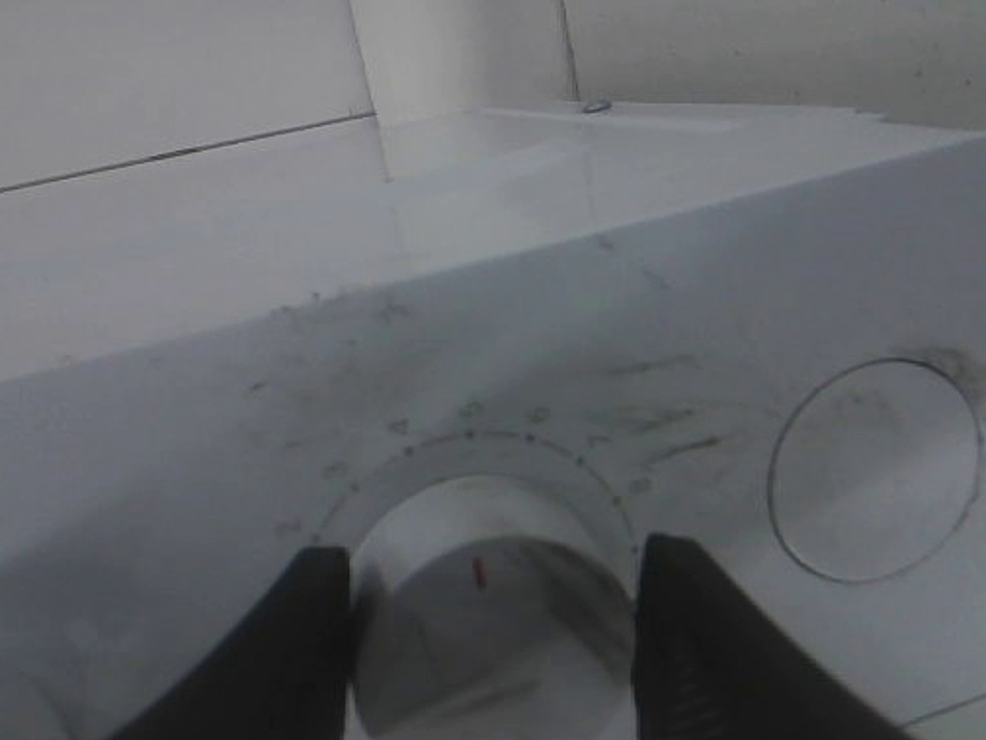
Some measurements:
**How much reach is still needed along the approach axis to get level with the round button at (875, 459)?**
Still 2.9 cm.

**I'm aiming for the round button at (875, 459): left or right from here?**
Right!

